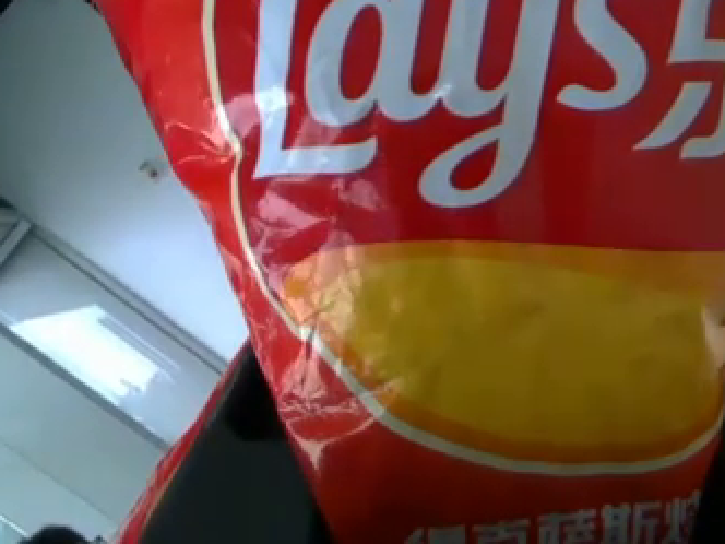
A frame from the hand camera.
pixel 101,101 depth (from camera): 334 cm
pixel 97,241 z distance from camera: 339 cm
depth of pixel 36,156: 336 cm
pixel 228,444 camera distance: 9 cm
less depth (pixel 140,230 vs pixel 188,501): pixel 188,501
measured distance pixel 156,191 to pixel 36,156: 55 cm
straight-line distance pixel 101,101 to pixel 228,444: 355 cm
